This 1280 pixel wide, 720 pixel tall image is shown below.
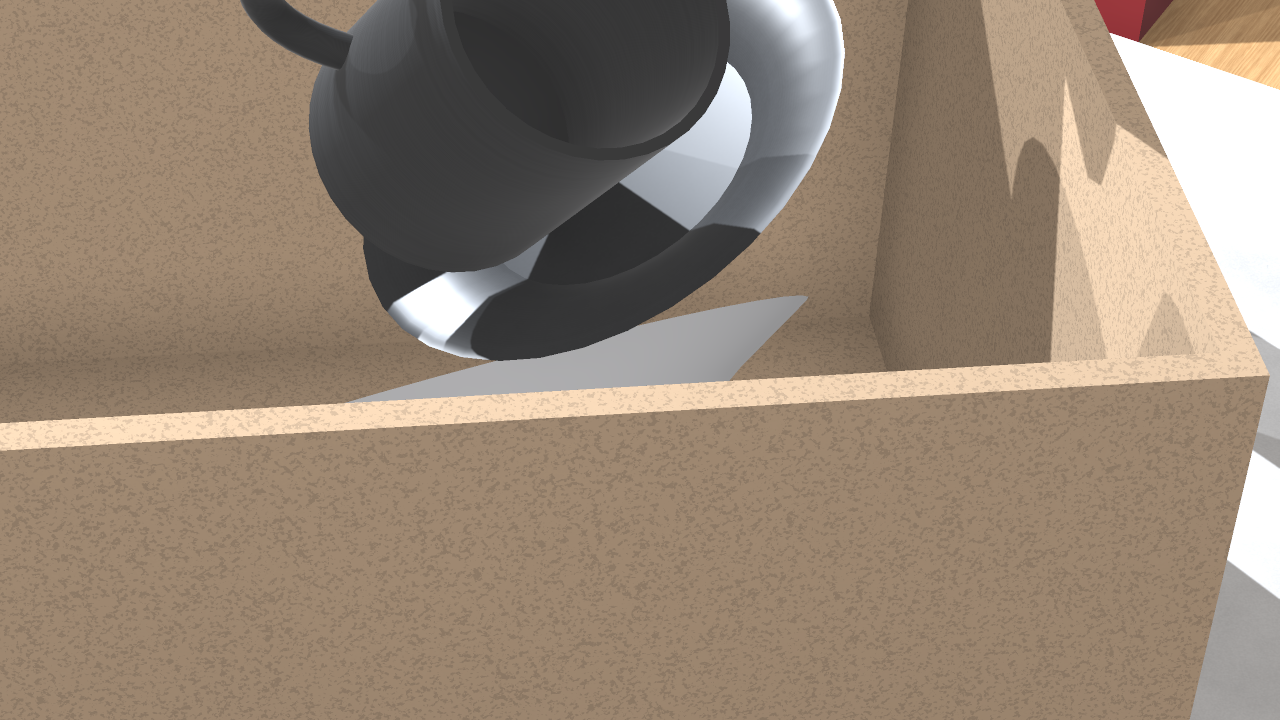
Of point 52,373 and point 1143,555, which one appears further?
point 52,373

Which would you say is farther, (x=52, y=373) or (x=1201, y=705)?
(x=52, y=373)

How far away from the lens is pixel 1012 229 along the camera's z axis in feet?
2.808

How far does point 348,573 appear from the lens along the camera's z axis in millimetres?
681

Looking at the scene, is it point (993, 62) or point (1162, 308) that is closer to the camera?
point (1162, 308)

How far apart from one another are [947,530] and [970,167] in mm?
220

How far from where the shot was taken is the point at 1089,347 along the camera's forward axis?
2.589 ft

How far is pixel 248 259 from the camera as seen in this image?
98.8 centimetres

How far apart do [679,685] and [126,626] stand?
129 mm

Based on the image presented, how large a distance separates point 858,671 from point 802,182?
305mm

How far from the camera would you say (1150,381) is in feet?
2.231

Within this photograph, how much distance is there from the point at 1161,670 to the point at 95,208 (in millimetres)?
390

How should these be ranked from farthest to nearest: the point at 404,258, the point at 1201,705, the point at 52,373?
the point at 52,373
the point at 1201,705
the point at 404,258

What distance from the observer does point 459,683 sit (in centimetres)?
70.8

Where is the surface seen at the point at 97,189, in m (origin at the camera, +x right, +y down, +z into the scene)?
(-0.168, -0.053, 0.962)

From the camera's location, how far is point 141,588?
0.675 metres

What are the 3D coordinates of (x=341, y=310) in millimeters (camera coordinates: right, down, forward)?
(-97, -16, 1007)

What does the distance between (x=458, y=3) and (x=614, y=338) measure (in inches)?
4.01

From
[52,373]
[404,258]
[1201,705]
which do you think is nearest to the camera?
[404,258]

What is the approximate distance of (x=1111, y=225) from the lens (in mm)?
765

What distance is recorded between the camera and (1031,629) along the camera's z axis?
28.54 inches

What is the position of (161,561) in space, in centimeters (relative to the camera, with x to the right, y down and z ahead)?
(-10.3, 4.4, 67.1)

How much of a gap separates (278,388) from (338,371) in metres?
0.021
